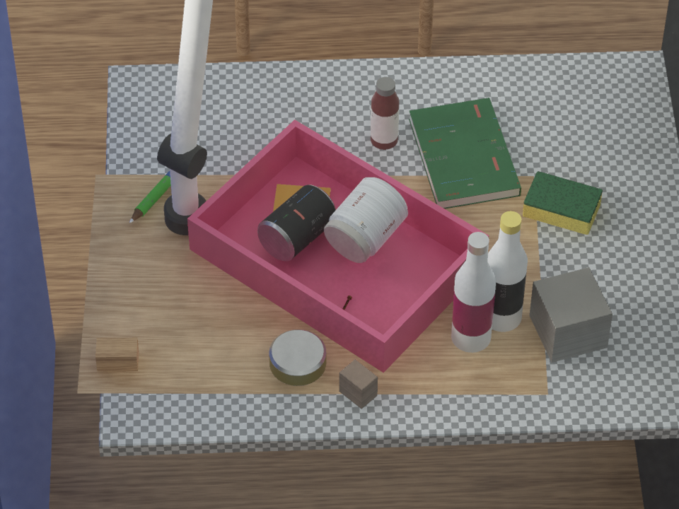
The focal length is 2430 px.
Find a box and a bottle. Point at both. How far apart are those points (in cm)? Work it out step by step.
Box: pixel (570, 314), depth ≈ 358.7 cm
Bottle: pixel (508, 273), depth ≈ 356.4 cm
Offset across the image ≈ 11.0 cm
Depth offset = 358.7 - 356.4 = 2.3 cm
Distance = √(offset across the image² + depth offset²) = √(11.0² + 2.3²) = 11.2 cm
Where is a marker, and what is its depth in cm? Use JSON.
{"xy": [152, 197], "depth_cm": 381.4}
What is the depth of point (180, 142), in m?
3.647
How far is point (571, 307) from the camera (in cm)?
359.5
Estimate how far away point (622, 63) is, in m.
4.022
